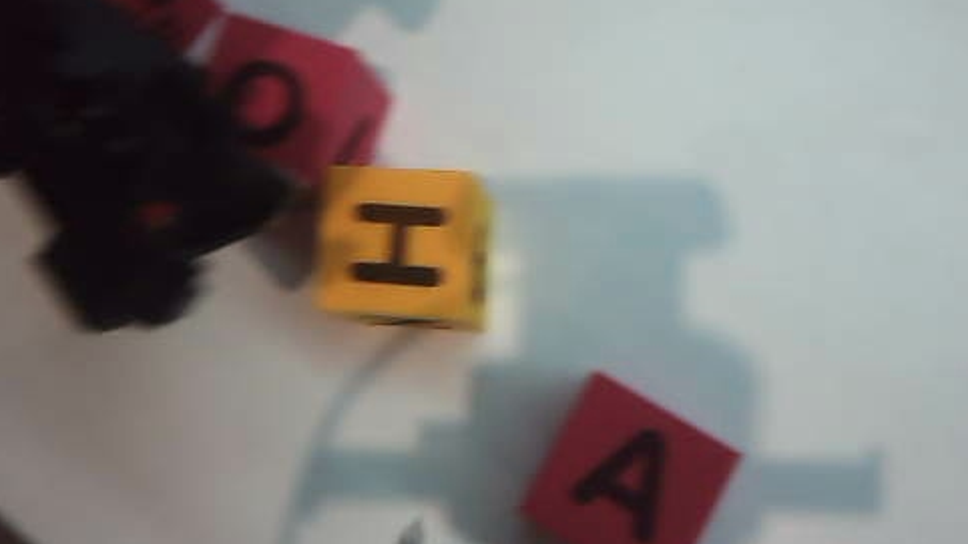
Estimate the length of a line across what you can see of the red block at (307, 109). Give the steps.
Physical span ~ 6.3 cm
Opposite edges: (211, 78), (378, 133)
Apparent span = sqrt((378 - 211)**2 + (133 - 78)**2) = 176 px
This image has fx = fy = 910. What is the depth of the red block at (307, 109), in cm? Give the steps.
Distance from the camera = focal length * physical span / apparent span = 910 * 6.3 / 176 = 32.6 cm
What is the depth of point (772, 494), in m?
0.320
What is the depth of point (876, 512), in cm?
31.5
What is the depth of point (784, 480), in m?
0.320
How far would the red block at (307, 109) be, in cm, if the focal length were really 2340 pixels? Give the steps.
Distance from the camera = focal length * physical span / apparent span = 2340 * 6.3 / 176 = 83.8 cm
